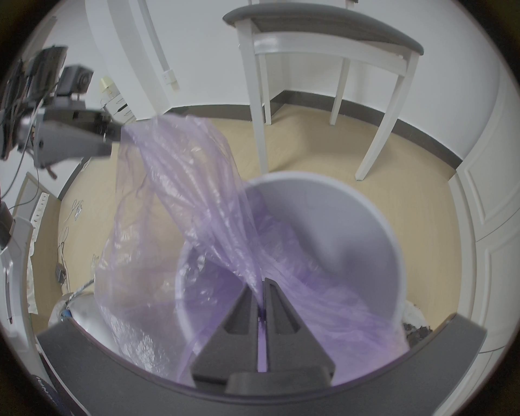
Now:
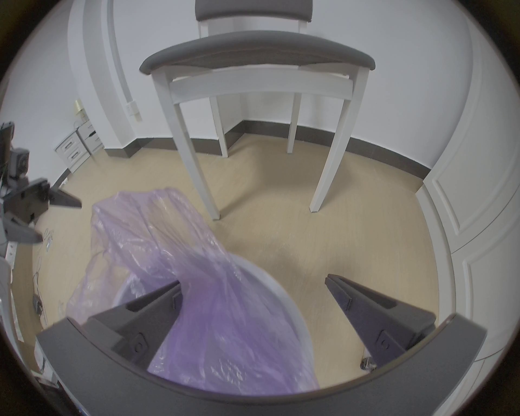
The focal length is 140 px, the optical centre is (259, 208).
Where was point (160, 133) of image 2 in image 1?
[198, 101]
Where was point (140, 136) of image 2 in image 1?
[176, 105]
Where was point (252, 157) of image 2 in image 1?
[296, 126]
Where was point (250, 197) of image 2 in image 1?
[298, 160]
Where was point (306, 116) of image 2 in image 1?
[349, 91]
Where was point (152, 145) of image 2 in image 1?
[190, 113]
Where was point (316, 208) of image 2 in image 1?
[361, 177]
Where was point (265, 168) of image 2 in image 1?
[309, 136]
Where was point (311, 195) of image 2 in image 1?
[356, 165]
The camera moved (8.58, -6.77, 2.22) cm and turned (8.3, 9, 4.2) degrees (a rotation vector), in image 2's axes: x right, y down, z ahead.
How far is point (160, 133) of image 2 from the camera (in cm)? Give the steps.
Match in image 1: (198, 101)
Lens distortion: too large to triangulate
Depth ≈ 68.8 cm
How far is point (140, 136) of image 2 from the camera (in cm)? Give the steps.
Match in image 1: (176, 105)
Lens distortion: too large to triangulate
Depth ≈ 75.8 cm
